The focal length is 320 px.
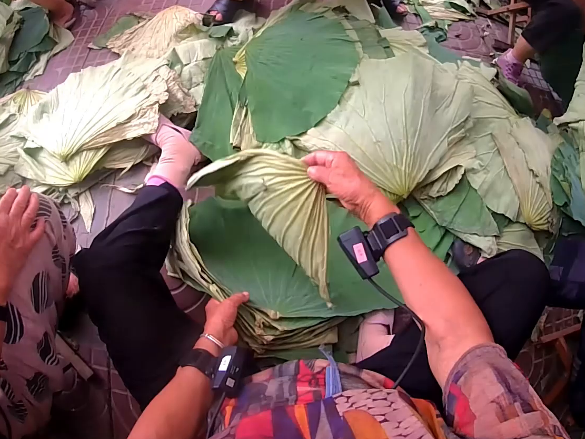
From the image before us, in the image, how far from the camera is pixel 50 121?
732 millimetres

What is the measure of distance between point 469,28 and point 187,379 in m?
1.441

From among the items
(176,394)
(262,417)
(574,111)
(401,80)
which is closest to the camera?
(262,417)

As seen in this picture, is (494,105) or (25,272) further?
(494,105)

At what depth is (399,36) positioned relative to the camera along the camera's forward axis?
796 millimetres

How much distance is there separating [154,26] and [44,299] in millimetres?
925

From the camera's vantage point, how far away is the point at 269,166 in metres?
0.511

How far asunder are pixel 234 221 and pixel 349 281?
0.954ft

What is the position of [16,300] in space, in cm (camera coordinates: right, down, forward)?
(-40.6, 13.6, 33.8)

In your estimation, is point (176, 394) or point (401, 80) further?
point (401, 80)

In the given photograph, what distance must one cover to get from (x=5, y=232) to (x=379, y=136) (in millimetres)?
746

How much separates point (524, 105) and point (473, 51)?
0.287 meters

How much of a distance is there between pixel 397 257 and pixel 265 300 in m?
0.281

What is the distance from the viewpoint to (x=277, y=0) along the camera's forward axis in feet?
3.122

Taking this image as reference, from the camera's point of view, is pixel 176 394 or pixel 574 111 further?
pixel 574 111

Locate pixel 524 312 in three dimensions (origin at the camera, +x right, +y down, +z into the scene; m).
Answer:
(0.284, 0.122, 0.311)

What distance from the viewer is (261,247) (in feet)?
2.349

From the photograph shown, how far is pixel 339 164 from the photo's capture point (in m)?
0.442

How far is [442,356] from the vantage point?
321 millimetres

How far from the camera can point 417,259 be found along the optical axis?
37.8 cm

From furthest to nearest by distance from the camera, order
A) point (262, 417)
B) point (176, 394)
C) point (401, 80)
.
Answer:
1. point (401, 80)
2. point (176, 394)
3. point (262, 417)

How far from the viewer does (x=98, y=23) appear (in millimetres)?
891

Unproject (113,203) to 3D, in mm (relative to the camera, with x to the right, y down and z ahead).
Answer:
(-461, -34, 744)
